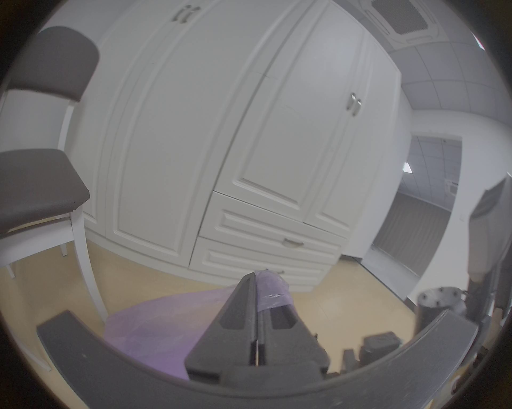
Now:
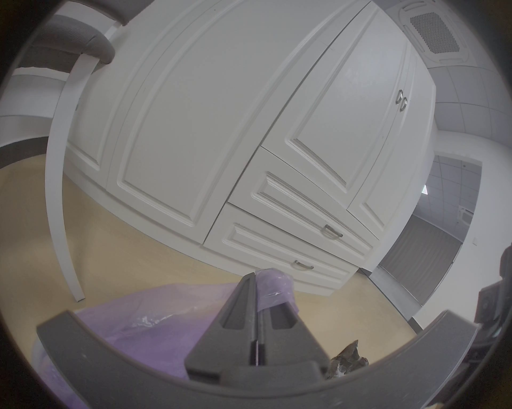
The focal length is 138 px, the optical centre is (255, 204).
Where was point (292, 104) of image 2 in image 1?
[234, 149]
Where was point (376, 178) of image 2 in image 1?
[330, 189]
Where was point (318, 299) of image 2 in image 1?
[298, 295]
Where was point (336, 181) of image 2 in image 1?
[287, 202]
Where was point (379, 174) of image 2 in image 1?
[332, 184]
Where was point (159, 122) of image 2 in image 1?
[133, 184]
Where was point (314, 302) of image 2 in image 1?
[294, 299]
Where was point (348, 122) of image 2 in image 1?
[290, 149]
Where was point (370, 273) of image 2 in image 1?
[361, 259]
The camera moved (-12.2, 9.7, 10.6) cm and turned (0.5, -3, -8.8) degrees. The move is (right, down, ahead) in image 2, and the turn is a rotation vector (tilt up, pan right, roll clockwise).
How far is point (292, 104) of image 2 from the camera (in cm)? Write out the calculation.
Same point in image 1: (234, 149)
Lens distortion: too large to triangulate
Depth by eye ≈ 32.6 cm
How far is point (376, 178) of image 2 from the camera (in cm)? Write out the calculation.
Same point in image 1: (330, 189)
Lens distortion: too large to triangulate
Depth by eye ≈ 44.5 cm
